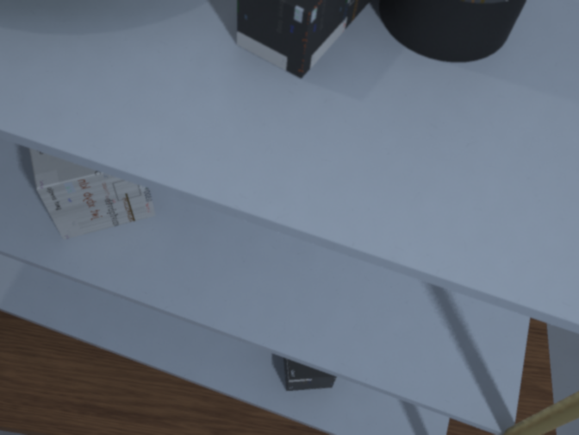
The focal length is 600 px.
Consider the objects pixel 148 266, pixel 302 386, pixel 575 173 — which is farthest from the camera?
pixel 302 386

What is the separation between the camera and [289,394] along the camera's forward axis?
0.58m

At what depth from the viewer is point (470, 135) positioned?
11.93 inches

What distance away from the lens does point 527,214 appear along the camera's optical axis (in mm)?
282

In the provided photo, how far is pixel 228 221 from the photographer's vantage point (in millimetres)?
467

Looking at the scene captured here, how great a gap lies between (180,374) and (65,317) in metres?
0.13

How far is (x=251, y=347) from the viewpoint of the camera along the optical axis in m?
0.60

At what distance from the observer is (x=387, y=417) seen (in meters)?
0.57

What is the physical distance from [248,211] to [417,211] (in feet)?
0.26

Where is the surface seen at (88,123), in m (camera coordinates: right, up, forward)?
(-0.097, 0.045, 0.290)

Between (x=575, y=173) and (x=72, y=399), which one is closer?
(x=575, y=173)

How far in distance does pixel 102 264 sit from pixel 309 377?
0.712 ft

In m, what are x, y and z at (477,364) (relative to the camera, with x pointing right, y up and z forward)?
(0.132, -0.103, 0.424)

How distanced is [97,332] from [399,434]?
306 millimetres

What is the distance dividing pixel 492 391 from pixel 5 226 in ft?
1.22

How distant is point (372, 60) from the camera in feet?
1.06

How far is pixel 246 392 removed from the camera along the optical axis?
57.3 cm

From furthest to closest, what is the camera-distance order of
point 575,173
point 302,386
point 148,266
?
point 302,386 > point 148,266 > point 575,173

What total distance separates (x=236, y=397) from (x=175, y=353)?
0.07m

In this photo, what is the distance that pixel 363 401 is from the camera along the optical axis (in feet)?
1.89

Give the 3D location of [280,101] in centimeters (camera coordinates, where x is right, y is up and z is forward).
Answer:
(-0.5, 5.9, 30.6)

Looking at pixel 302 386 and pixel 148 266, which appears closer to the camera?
pixel 148 266
